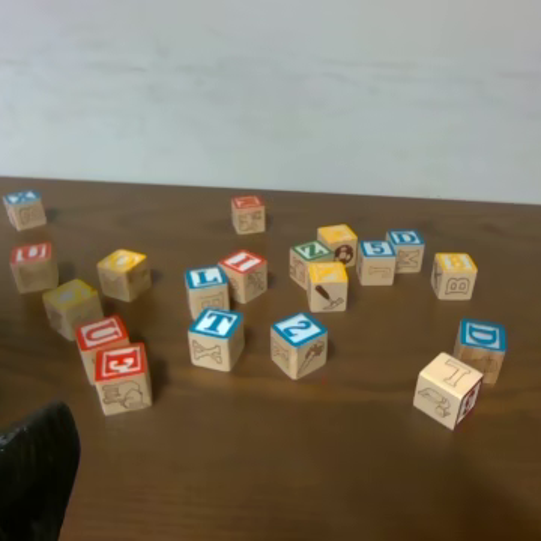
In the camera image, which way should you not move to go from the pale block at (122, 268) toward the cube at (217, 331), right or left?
Left
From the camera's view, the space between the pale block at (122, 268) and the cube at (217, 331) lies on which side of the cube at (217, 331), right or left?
Left
